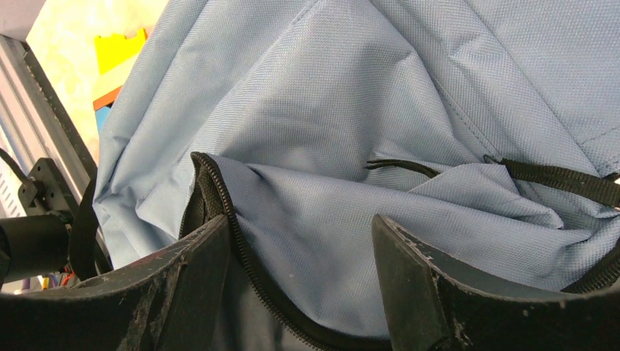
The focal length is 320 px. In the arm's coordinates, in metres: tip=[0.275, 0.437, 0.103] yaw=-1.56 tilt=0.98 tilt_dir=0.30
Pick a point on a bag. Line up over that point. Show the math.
Bag: at (420, 112)
Going straight down, the gripper lands at: (301, 221)
Error right in the image ~ 0.054 m
Error up in the image ~ 0.051 m
Image right, in the arm's axes = (cos(yaw), sin(yaw)) = (cos(-1.56), sin(-1.56)) = (0.011, -1.000)
Image up, in the arm's axes = (-sin(yaw), cos(yaw)) = (1.000, 0.011)
Move = error right * image right + error up * image up = 0.054 * (0.011, -1.000) + 0.051 * (1.000, 0.011) = (0.052, -0.053) m
Goal = tip + move = (0.275, 0.437) + (0.052, -0.053) = (0.327, 0.384) m
Distance to move = sqrt(0.052**2 + (-0.053)**2) = 0.074 m
Lined up before moving (within 0.02 m)? 0.074 >= 0.02, so no
